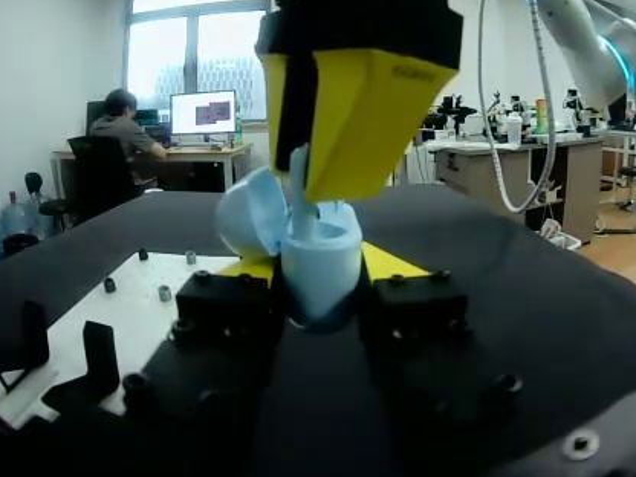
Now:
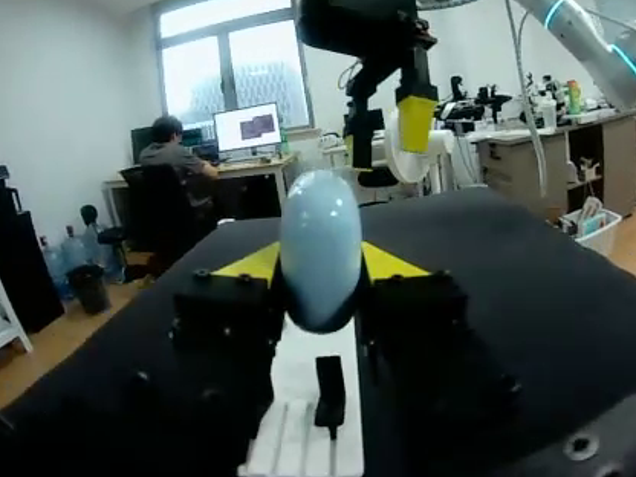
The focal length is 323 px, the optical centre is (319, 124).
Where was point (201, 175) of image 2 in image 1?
[148, 154]
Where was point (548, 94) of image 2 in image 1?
[514, 113]
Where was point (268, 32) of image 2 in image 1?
[238, 21]
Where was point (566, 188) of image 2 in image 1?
[525, 208]
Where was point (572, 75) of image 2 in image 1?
[541, 94]
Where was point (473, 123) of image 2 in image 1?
[433, 131]
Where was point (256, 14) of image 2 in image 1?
[229, 1]
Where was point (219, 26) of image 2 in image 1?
[191, 8]
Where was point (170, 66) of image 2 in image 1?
[136, 42]
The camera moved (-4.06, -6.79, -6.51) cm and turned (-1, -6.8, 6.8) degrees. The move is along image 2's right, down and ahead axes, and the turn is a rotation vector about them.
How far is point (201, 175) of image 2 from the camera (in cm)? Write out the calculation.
Same point in image 1: (148, 154)
Lens distortion: too large to triangulate
Estimated depth ≈ 202.5 cm
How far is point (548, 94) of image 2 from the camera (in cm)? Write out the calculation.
Same point in image 1: (514, 113)
Lens distortion: too large to triangulate
Estimated depth ≈ 192.2 cm
